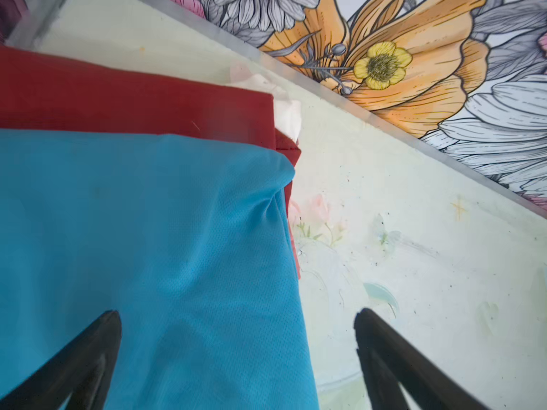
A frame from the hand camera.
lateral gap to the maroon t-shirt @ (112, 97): 0.085 m to the left
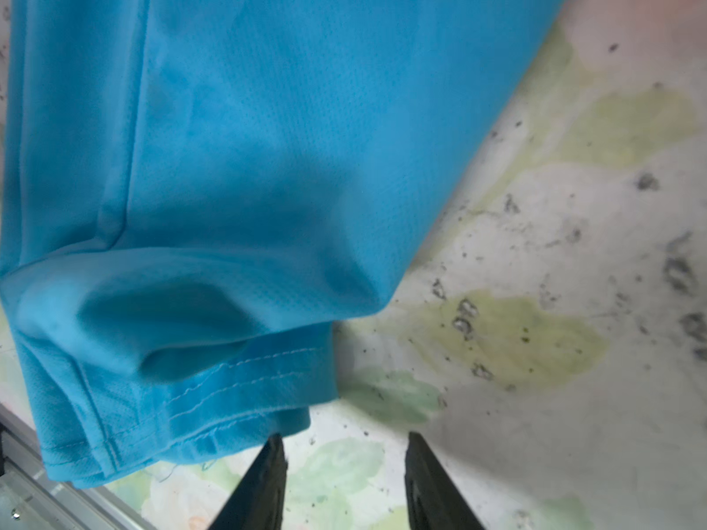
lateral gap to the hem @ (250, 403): 0.029 m to the left
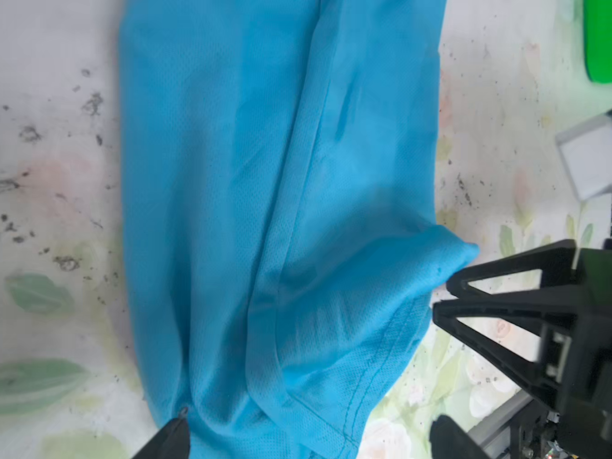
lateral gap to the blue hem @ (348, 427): 0.023 m to the right
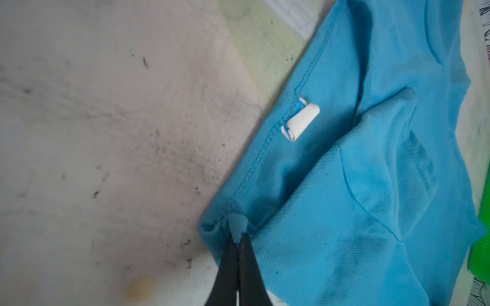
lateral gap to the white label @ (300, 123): 0.039 m to the right
